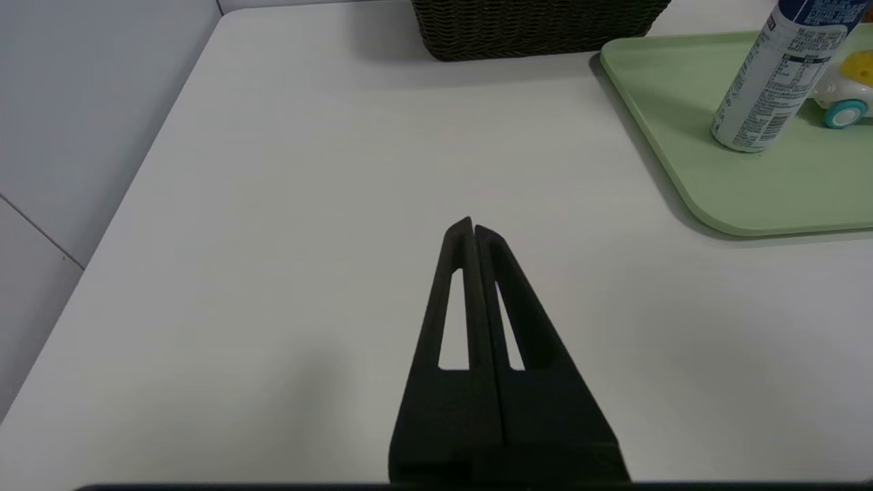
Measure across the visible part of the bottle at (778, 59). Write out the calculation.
Actual size ~ 4.9 cm
Opposite edges: (754, 43), (815, 85)
Size in pixels = sqrt((815 - 754)**2 + (85 - 43)**2) = 74 px
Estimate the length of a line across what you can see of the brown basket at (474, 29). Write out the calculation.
Actual size ~ 23.7 cm
Opposite edges: (419, 30), (648, 30)
Size in pixels = 648 - 419 = 229 px
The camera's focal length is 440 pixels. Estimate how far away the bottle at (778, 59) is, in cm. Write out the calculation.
Distance from the camera = focal length * actual size / size in pixels = 440 * 4.9 / 74 = 29.1 cm
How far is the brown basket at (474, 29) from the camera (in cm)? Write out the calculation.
Distance from the camera = focal length * actual size / size in pixels = 440 * 23.7 / 229 = 45.5 cm
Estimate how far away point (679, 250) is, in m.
0.295
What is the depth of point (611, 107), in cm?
40.0
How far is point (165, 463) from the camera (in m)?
0.220
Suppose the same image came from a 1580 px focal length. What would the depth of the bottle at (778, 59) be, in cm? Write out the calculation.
Distance from the camera = focal length * actual size / size in pixels = 1580 * 4.9 / 74 = 104.6 cm
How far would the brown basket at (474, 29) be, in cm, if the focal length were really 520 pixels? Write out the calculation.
Distance from the camera = focal length * actual size / size in pixels = 520 * 23.7 / 229 = 53.8 cm
